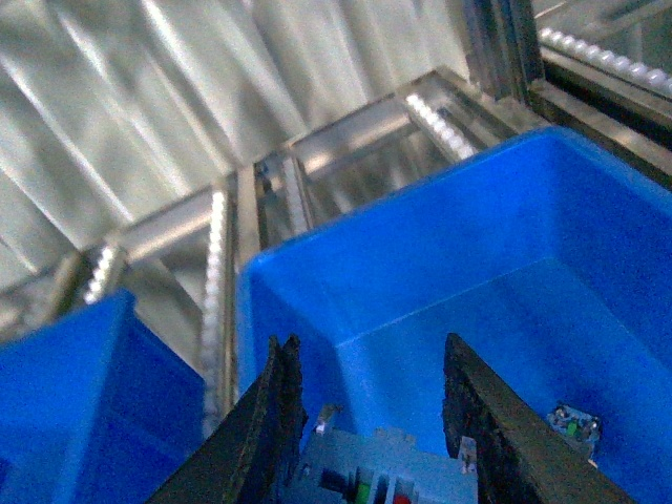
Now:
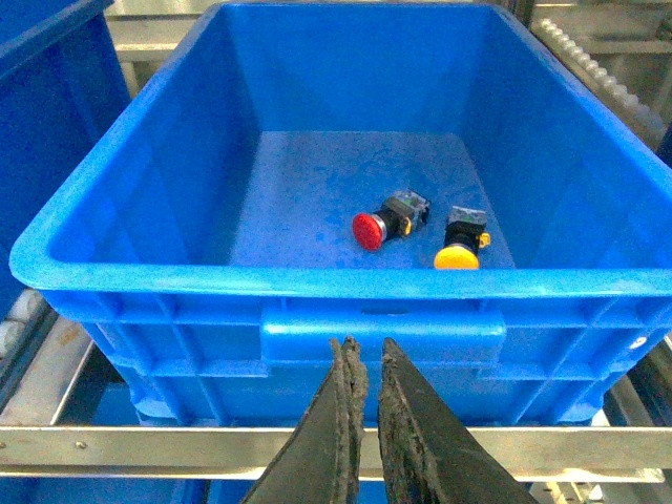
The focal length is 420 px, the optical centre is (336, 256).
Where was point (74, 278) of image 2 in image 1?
out of view
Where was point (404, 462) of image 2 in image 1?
on the gripper
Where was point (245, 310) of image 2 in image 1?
out of view
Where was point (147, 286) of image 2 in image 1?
out of view
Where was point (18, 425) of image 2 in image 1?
out of view
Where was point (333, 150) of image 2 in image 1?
[427, 344]
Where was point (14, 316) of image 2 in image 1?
out of view
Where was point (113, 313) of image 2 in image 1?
out of view
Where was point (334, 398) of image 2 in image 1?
on the gripper
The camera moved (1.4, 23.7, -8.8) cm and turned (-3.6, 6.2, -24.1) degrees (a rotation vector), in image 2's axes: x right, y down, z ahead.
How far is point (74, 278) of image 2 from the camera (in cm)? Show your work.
In image 1: out of view, so can't triangulate
Depth ≈ 17.1 cm
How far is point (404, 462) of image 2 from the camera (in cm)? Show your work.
In image 1: it moves with the camera, so can't triangulate
Depth ≈ 7.8 cm
